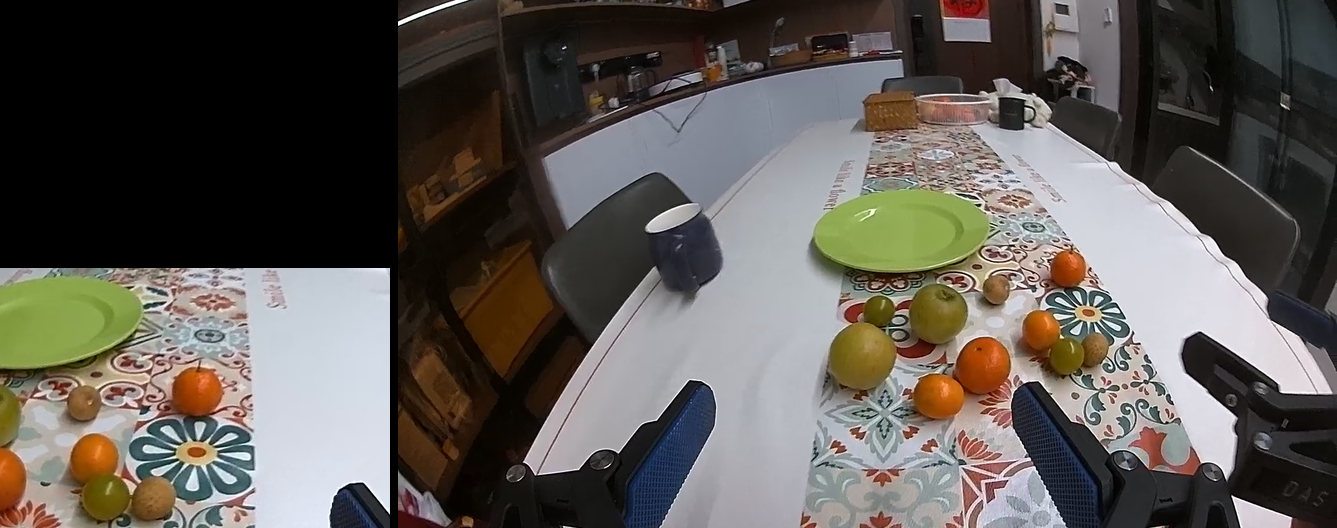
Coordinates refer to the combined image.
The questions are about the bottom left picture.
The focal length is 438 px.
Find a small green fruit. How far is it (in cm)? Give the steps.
Pixel: (104, 497)
Edge pixels: (89, 479), (121, 514)
Size in the image = √((121 − 89)² + (514 − 479)²) = 47 px
Real size ≈ 2.8 cm
Depth = focal length × real size ÷ size in the image = 438 × 2.8 ÷ 47 = 26.1 cm
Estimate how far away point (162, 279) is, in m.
0.612
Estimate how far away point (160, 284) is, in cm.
59.5
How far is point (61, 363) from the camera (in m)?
0.384
